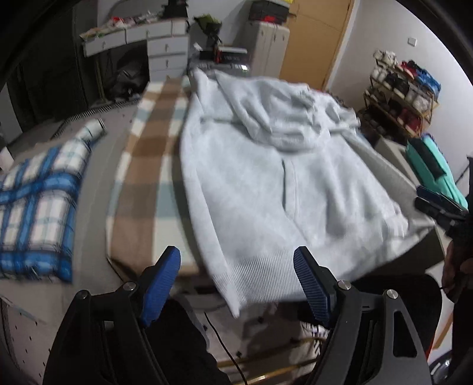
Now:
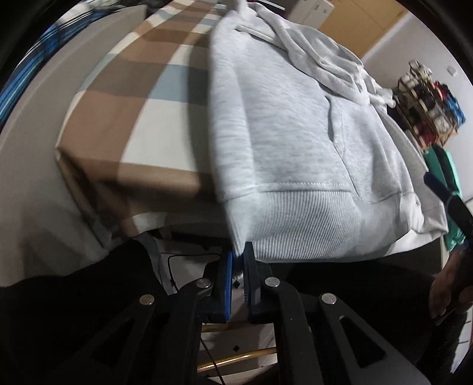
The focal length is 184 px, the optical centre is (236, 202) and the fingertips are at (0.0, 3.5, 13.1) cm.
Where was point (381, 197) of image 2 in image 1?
[338, 235]
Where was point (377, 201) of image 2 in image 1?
[333, 240]
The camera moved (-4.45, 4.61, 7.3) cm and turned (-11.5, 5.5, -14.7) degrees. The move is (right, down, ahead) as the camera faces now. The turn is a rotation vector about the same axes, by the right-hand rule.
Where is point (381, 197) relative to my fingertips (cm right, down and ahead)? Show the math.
Match in image 1: (338, 235)
Lens distortion: too large to triangulate
Depth by eye ≈ 13.6 cm
Right of the camera ≈ 14.0 cm
Down from the camera ≈ -0.5 cm
From the fingertips = (right, down, depth) - fingertips = (14.0, -0.5, 13.6) - (0.0, 3.5, 13.1) = (14.0, -4.0, 0.5) cm
Between the fingers? no
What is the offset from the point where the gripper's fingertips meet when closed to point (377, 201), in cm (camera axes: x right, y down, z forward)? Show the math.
Match in image 1: (333, 240)
Lens distortion: too large to triangulate
Depth by eye ≈ 13.6 cm
Right of the camera ≈ 13.4 cm
Down from the camera ≈ -0.1 cm
From the fingertips = (right, down, depth) - fingertips = (13.4, -0.1, 13.6) - (0.0, 3.5, 13.1) = (13.4, -3.6, 0.5) cm
Between the fingers? no
